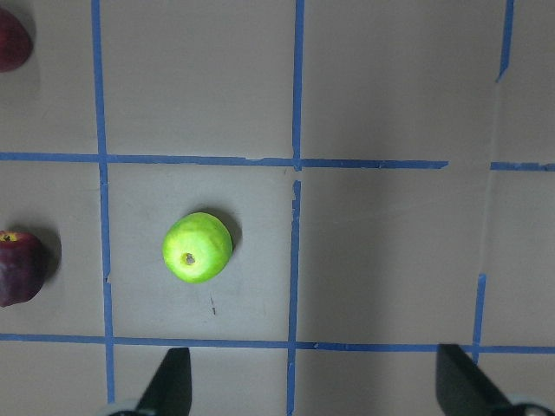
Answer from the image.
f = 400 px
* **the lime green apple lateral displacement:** Left: 10.6 centimeters.
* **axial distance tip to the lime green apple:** 28.4 centimeters.
